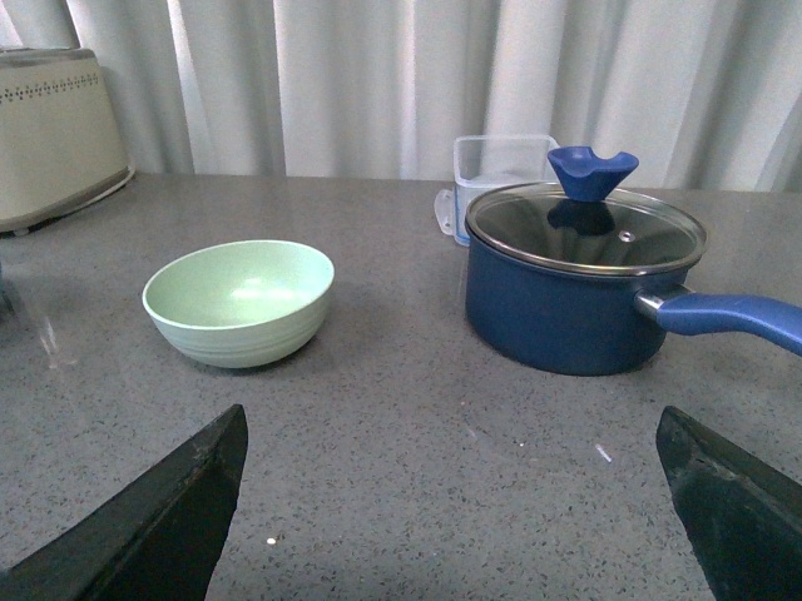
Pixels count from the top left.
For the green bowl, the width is 12.5 cm.
